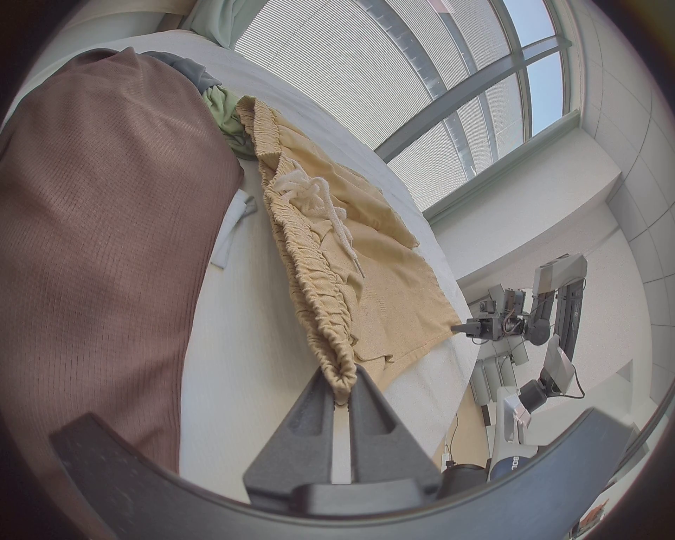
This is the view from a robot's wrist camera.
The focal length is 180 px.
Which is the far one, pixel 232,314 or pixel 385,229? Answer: Pixel 385,229
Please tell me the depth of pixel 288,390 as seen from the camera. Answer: Roughly 11.4 cm
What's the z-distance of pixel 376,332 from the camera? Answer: Roughly 19.9 cm
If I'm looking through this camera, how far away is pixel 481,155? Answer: Roughly 138.0 cm
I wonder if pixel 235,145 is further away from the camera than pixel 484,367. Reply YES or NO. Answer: NO
